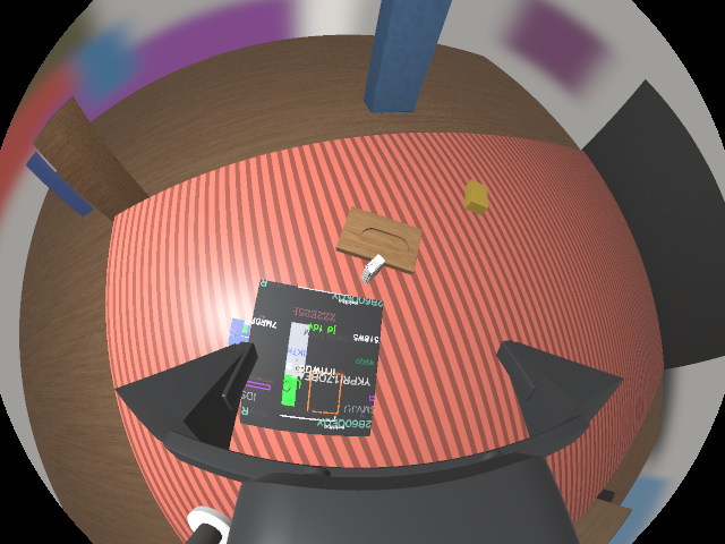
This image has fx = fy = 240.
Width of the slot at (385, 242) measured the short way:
36 mm
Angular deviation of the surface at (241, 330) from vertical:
90°
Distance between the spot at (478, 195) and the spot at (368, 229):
226 mm
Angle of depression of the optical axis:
70°
